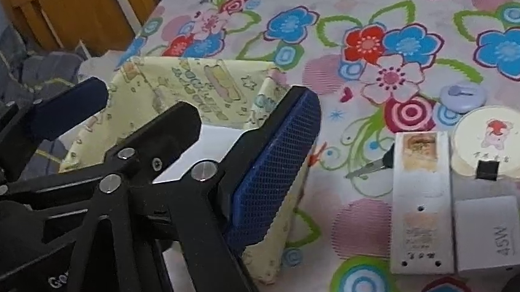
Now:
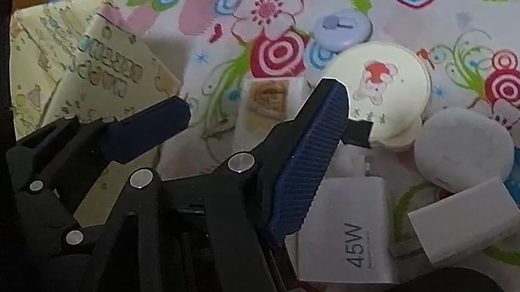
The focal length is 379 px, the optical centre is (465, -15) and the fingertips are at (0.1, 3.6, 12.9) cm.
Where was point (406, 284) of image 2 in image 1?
out of view
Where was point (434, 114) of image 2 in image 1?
out of view
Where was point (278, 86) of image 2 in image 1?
[427, 137]
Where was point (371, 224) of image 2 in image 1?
[512, 226]
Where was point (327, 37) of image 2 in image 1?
[452, 101]
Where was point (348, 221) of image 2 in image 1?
[496, 225]
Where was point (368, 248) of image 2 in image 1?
[512, 241]
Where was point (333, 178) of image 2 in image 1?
[478, 198]
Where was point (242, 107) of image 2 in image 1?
[398, 153]
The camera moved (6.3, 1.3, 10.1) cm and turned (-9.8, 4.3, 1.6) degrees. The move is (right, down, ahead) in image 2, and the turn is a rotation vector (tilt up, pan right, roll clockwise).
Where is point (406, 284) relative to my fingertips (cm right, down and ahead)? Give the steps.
Match in image 1: out of view, so can't triangulate
Depth ≈ 13.8 cm
Right of the camera ≈ -2.9 cm
Down from the camera ≈ 14.4 cm
From the fingertips = (right, down, depth) − fingertips = (-2.9, 14.4, 13.8) − (0.1, 3.6, 12.9) = (-3.0, 10.8, 0.9) cm
Between the fingers? no
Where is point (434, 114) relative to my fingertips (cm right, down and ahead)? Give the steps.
Match in image 1: out of view, so can't triangulate
Depth ≈ 20.5 cm
Right of the camera ≈ -1.8 cm
Down from the camera ≈ 7.3 cm
From the fingertips = (right, down, depth) − fingertips = (-1.8, 7.3, 20.5) − (0.1, 3.6, 12.9) = (-1.9, 3.7, 7.6) cm
Between the fingers? no
